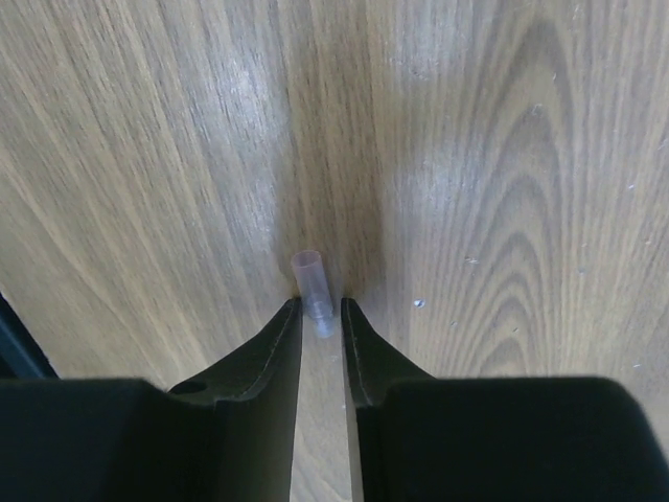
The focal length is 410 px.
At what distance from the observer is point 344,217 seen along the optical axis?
0.13 meters

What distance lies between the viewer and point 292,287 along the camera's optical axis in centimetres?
14.8

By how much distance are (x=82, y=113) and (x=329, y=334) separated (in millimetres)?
109

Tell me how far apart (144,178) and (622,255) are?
15.8 cm

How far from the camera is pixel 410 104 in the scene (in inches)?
4.42

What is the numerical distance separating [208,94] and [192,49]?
12 millimetres

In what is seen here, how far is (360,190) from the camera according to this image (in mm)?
127

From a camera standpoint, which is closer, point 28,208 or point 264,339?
point 264,339

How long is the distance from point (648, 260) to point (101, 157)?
0.18 meters

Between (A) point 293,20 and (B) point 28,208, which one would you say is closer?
(A) point 293,20

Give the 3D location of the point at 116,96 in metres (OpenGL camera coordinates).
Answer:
(-0.062, 0.044, -0.114)

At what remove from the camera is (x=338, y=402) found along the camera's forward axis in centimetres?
18.2

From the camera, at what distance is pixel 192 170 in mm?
125

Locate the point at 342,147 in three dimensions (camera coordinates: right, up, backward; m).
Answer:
(0.001, 0.031, -0.120)

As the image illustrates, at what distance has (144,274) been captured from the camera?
147 millimetres

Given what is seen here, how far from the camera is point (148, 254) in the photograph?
0.14m
